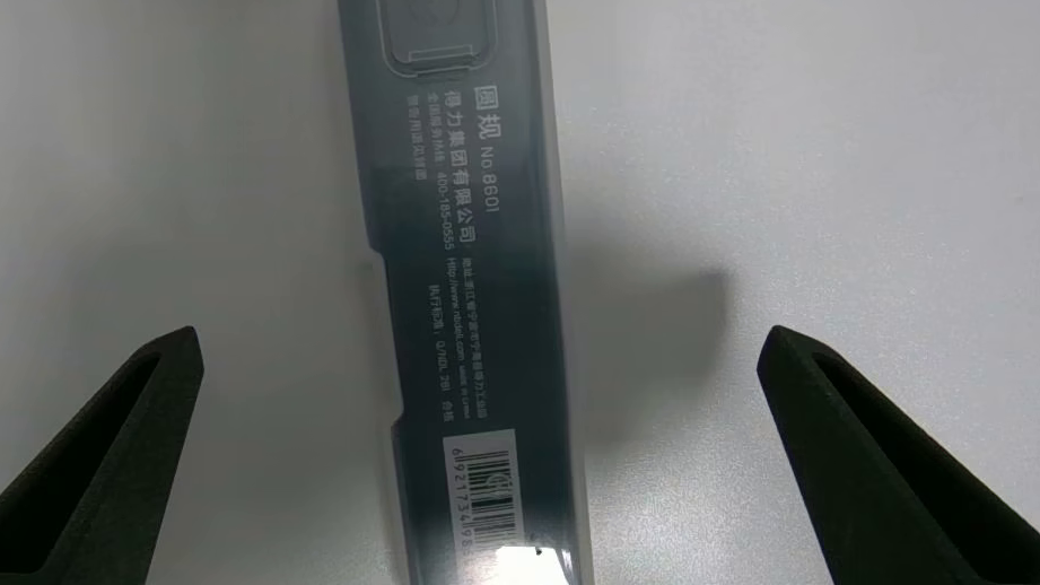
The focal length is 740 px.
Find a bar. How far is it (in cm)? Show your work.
Pixel: (475, 310)
Endpoints: (388, 316), (559, 299)
Size in the image = √((559 - 388)² + (316 - 299)²) = 172 px
Physical size ≈ 3.0 cm
Depth = focal length · physical size / size in the image = 740 · 3.0 / 172 = 12.9 cm
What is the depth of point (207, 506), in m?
0.152
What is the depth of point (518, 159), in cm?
12.6
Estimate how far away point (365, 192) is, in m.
0.126
